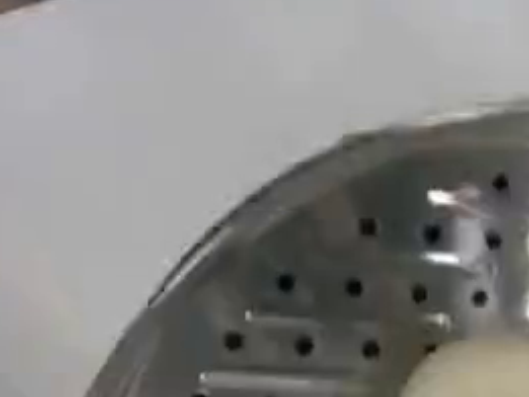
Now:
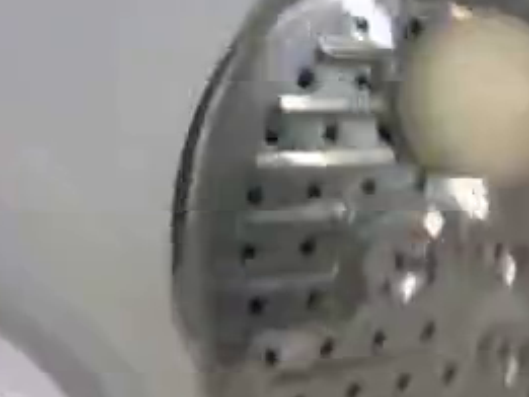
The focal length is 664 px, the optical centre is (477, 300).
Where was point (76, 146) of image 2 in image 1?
[77, 251]
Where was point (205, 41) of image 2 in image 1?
[235, 155]
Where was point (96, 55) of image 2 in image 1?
[115, 159]
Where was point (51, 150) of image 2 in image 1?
[51, 253]
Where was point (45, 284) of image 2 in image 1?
[20, 390]
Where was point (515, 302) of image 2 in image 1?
out of view
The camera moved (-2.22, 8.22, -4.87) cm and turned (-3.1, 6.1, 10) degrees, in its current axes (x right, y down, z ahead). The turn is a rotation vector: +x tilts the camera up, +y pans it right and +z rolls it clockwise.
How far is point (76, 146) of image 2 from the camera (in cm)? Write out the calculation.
In image 1: (77, 251)
Lens distortion: too large to triangulate
Depth by eye ≈ 36.7 cm
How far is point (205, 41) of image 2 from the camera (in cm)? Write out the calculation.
In image 1: (235, 155)
Lens distortion: small
Corrected for the turn = (235, 155) rotated by (3.1, -6.1, -10) degrees = (122, 163)
Parallax in y = 163 - 41 = 122 px
Pixels from centre = 163 - 300 = -137 px
Depth = (focal length · move down - pixels from centre · move ahead) / parallax = (664 · 8.22 - (-137) · (-4.87)) / 122 = (5458.08 - 667.19) / 122 = 4790.89 / 122 = 39.3 cm
